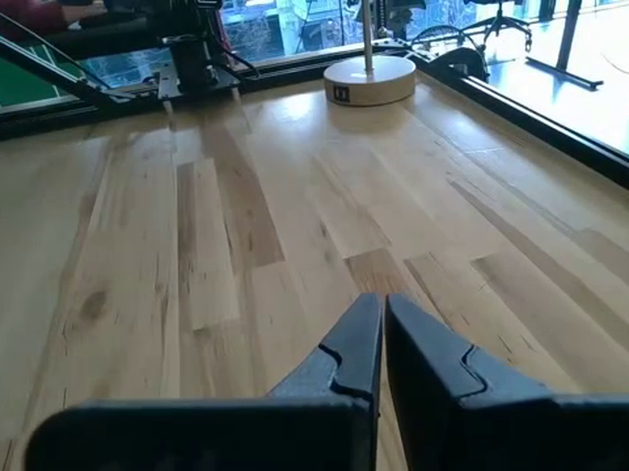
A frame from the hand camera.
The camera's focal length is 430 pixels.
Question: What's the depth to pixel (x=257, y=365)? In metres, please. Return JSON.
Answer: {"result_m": 0.277}

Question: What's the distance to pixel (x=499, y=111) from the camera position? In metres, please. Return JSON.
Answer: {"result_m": 0.530}

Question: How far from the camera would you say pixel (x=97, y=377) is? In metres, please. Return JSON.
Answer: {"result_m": 0.288}

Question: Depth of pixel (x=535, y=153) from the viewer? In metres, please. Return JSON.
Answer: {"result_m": 0.444}

